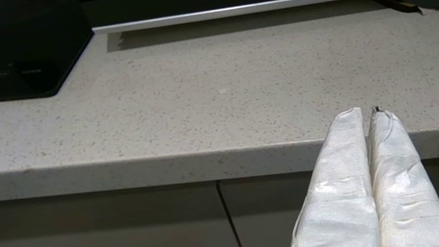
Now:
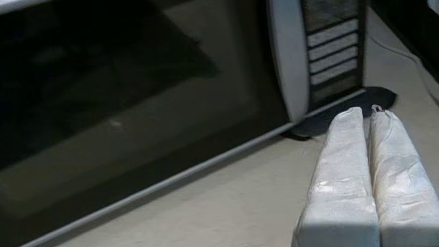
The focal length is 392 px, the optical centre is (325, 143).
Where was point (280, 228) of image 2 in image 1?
[363, 69]
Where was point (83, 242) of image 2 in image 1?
[168, 48]
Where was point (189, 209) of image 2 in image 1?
[274, 42]
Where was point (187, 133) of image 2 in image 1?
out of view
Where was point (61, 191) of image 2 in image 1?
out of view
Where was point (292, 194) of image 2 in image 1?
[383, 46]
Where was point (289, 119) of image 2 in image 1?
out of view
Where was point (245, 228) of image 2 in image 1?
[325, 63]
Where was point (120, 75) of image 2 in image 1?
out of view
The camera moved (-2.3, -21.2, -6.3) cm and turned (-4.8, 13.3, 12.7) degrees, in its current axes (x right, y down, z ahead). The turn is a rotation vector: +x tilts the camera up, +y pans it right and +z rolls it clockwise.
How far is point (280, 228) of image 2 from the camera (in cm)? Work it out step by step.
Same point in image 1: (363, 69)
Lens distortion: small
Corrected for the turn = (363, 69) rotated by (4.8, -13.3, -12.7) degrees = (251, 37)
Disparity in y = 37 - 228 = -191 px
Pixels from centre = 37 - 143 = -106 px
Depth = (focal length × move down - pixels from centre × move ahead) / disparity = (392 × (-21.2) - (-106) × (-6.3)) / (-191) = (-8310.4 - 667.8) / (-191) = -8978.2 / (-191) = 47.0 cm
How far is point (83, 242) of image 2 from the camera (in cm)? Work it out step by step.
Same point in image 1: (168, 48)
Lens distortion: small
Corrected for the turn = (168, 48) rotated by (4.8, -13.3, -12.7) degrees = (19, 51)
Disparity in y = 51 - 242 = -191 px
Pixels from centre = 51 - 143 = -92 px
Depth = (focal length × move down - pixels from centre × move ahead) / disparity = (392 × (-21.2) - (-92) × (-6.3)) / (-191) = (-8310.4 - 579.6) / (-191) = -8890 / (-191) = 46.5 cm
